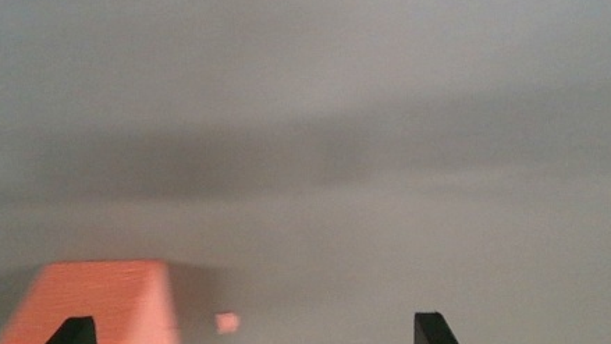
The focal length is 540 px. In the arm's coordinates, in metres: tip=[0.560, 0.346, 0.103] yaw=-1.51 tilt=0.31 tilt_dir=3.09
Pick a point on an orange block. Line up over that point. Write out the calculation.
Orange block: pixel (127, 297)
Going straight down, the gripper lands at: (275, 158)
Offset right in the picture ~ -0.073 m
Offset up in the picture ~ -0.062 m
Picture right, in the arm's axes = (cos(yaw), sin(yaw)) = (cos(-1.51), sin(-1.51)) = (0.061, -0.998)
Picture up, in the arm's axes = (-sin(yaw), cos(yaw)) = (0.998, 0.061)
Move = offset right * picture right + offset up * picture up = -0.073 * (0.061, -0.998) + (-0.062) * (0.998, 0.061) = (-0.066, 0.069) m
Goal = tip + move = (0.560, 0.346) + (-0.066, 0.069) = (0.494, 0.415) m
Length of the move = sqrt((-0.066)**2 + 0.069**2) = 0.095 m
Lined up already (within 0.02 m)? 0.095 >= 0.02, so no
